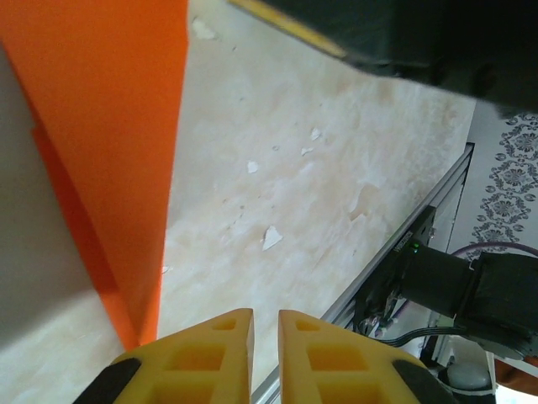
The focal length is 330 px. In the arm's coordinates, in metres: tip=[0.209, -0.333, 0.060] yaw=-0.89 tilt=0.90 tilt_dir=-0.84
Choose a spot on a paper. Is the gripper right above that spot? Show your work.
Paper: pixel (109, 126)
Where the gripper would land: (168, 267)
Offset right in the picture ≈ -0.013 m
Offset up in the picture ≈ 0.052 m
Picture right, in the arm's axes = (cos(yaw), sin(yaw)) = (cos(-0.89), sin(-0.89)) = (0.629, -0.777)
Picture up, in the arm's axes = (-sin(yaw), cos(yaw)) = (0.777, 0.629)
Move = offset right × picture right + offset up × picture up = -0.013 × (0.629, -0.777) + 0.052 × (0.777, 0.629) = (0.032, 0.043) m
Target = tip + move = (0.209, -0.333) + (0.032, 0.043) = (0.241, -0.290) m
Distance to move = √(0.032² + 0.043²) = 0.054 m
Lined up (within 0.02 m)? 0.054 ≥ 0.02, so no
